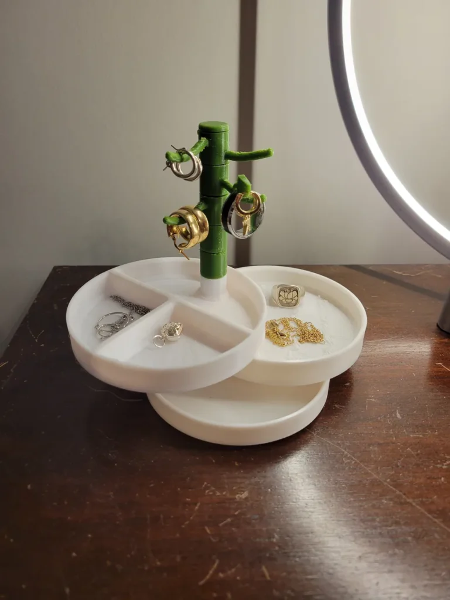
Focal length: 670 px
<question>Estimate the distance between the camera and the gold chain necklace at pixel (292, 331). Use mm.</question>
<answer>approx. 464 mm</answer>
<question>Find the distance between the jewelry organizer and the camera. Use mm.</question>
<answer>approx. 413 mm</answer>
<question>Work out how far the spot at pixel (429, 484) is from the camera's viewpoint. Use mm.</question>
<answer>approx. 372 mm</answer>
